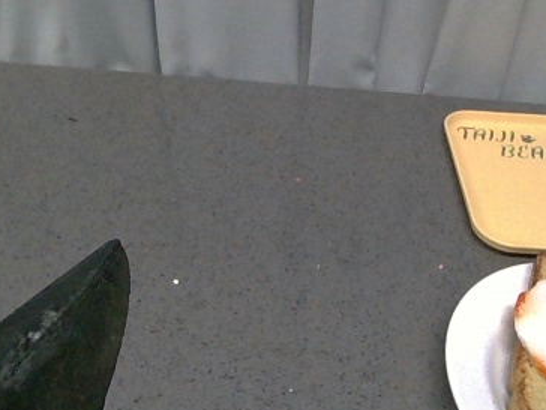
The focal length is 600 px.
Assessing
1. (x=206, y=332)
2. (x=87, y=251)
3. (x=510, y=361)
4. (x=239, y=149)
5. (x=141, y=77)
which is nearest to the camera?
(x=510, y=361)

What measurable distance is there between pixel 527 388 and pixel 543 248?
0.179 m

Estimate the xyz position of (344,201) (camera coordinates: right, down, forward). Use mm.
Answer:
(67, -3, 555)

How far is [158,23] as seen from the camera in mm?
717

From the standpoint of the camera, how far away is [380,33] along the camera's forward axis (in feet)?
2.255

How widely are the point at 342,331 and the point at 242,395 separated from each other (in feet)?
0.283

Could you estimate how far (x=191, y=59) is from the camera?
2.428 feet

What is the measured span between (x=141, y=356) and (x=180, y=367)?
0.028 meters

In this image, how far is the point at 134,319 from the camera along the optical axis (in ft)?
1.459

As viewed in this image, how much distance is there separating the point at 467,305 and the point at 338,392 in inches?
4.23

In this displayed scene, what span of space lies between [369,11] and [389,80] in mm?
95

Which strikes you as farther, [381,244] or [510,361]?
[381,244]

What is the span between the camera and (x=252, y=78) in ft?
2.443

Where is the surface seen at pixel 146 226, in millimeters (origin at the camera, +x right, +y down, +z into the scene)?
(-108, 17, 526)

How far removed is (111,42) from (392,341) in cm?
52.1

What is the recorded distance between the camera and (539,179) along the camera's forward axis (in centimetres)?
58.5

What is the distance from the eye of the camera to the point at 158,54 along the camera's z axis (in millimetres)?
755

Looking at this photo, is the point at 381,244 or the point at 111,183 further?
the point at 111,183

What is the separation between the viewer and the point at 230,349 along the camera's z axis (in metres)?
0.423

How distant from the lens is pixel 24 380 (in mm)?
74

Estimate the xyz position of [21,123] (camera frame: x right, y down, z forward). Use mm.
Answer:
(-269, -88, 659)

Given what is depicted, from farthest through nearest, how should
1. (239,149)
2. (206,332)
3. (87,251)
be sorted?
1. (239,149)
2. (87,251)
3. (206,332)

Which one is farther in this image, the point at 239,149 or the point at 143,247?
the point at 239,149
